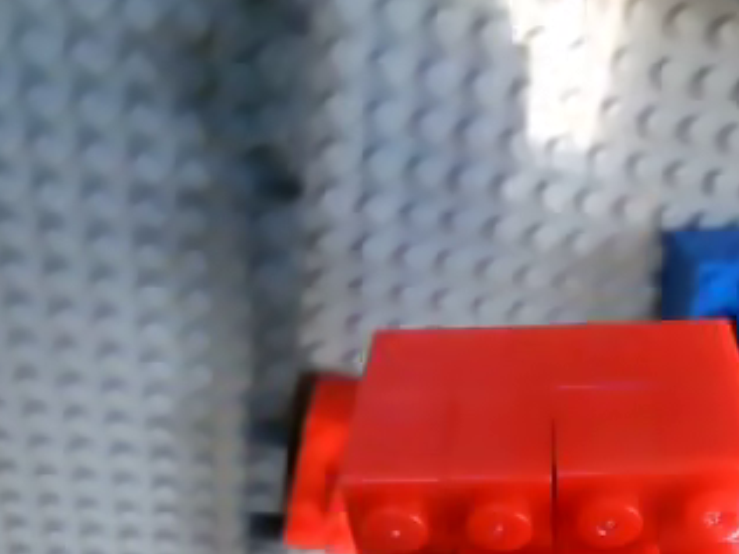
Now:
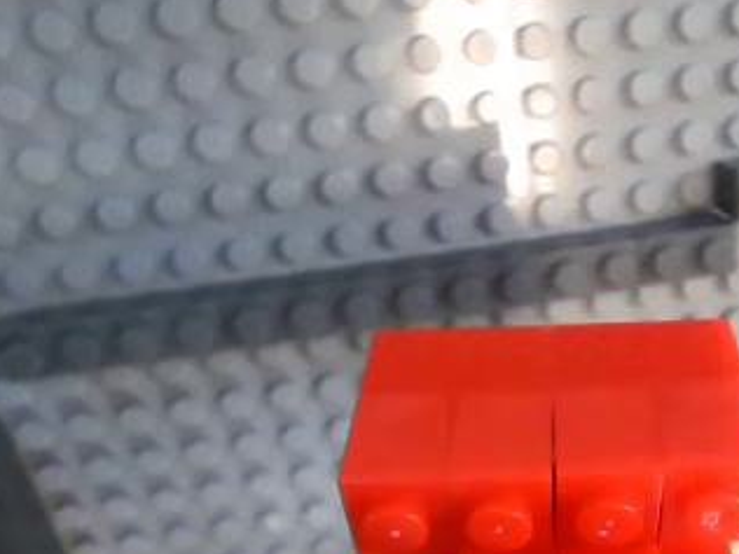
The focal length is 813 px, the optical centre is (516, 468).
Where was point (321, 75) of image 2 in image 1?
out of view
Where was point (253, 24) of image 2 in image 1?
out of view
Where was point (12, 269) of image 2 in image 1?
out of view
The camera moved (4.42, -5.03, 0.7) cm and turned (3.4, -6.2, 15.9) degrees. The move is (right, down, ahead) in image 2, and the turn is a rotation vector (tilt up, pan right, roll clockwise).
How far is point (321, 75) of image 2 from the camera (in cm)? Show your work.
In image 1: out of view, so can't triangulate
Depth by eye ≈ 11.1 cm
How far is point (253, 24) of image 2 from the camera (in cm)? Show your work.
In image 1: out of view, so can't triangulate
Depth by eye ≈ 10.6 cm
